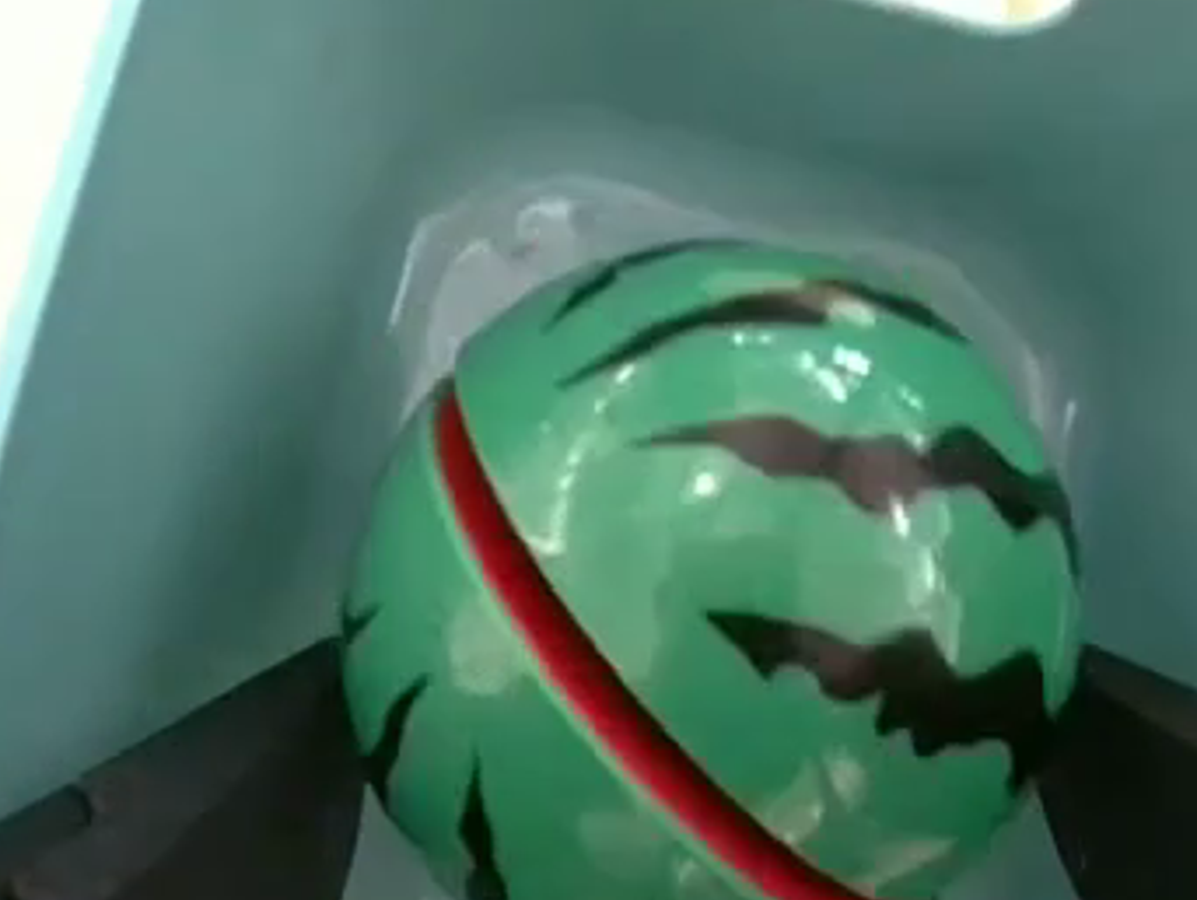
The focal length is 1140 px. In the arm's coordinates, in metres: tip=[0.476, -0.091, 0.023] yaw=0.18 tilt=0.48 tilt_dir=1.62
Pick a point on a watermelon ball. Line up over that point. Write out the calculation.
Watermelon ball: at (708, 642)
Where the gripper would land: (708, 698)
Error right in the picture: about -0.005 m
Error up in the picture: about 0.006 m
Picture right, in the arm's axes = (cos(yaw), sin(yaw)) = (cos(0.18), sin(0.18)) = (0.984, 0.179)
Picture up, in the arm's axes = (-sin(yaw), cos(yaw)) = (-0.179, 0.984)
Move = error right * picture right + error up * picture up = -0.005 * (0.984, 0.179) + 0.006 * (-0.179, 0.984) = (-0.006, 0.005) m
Goal = tip + move = (0.476, -0.091) + (-0.006, 0.005) = (0.470, -0.086) m
Distance to move = sqrt((-0.006)^2 + 0.005^2) = 0.008 m
Lined up before moving (within 0.02 m)? 0.008 < 0.02, so yes
